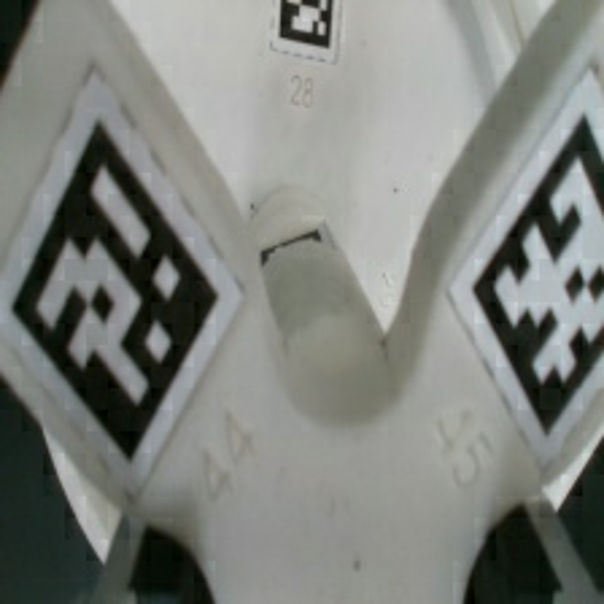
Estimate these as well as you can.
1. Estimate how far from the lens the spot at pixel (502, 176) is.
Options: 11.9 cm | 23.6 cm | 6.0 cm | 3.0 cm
6.0 cm
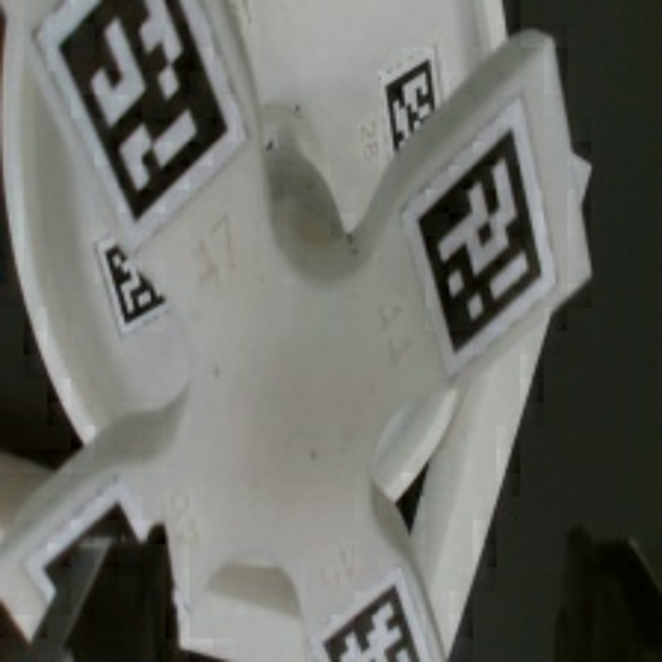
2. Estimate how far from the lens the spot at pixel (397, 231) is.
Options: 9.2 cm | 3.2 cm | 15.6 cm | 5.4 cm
9.2 cm
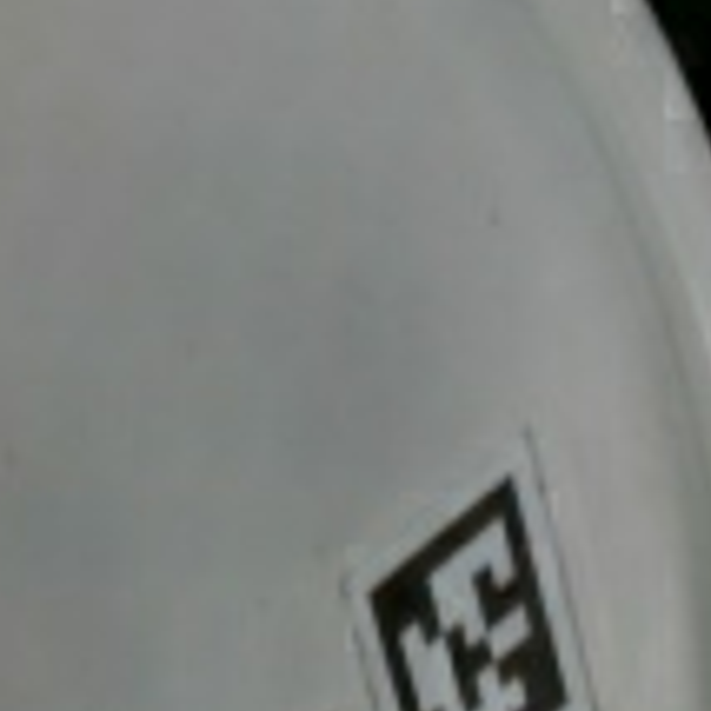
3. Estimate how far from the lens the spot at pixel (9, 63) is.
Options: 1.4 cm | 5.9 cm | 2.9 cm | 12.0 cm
12.0 cm
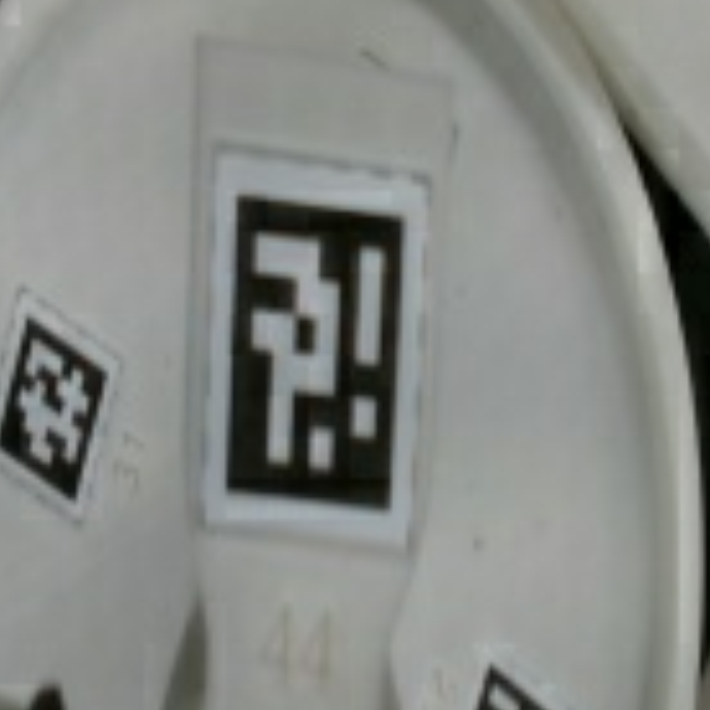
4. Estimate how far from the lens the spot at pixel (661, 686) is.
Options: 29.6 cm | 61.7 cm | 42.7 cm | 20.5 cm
20.5 cm
